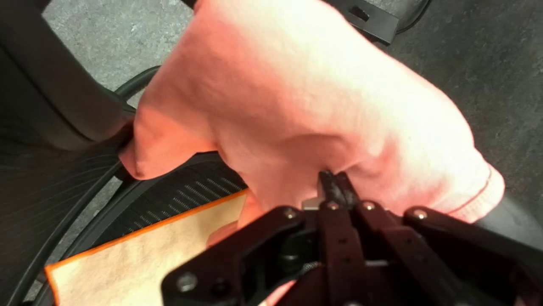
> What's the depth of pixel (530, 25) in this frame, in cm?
93.7 centimeters
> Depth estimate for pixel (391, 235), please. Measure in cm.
10.0 centimeters
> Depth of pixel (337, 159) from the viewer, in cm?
16.2 centimeters
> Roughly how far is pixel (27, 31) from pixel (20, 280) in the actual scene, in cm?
39.2 centimeters
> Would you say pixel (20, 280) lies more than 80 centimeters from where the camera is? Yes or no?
No
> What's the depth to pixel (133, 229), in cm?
38.3 centimeters
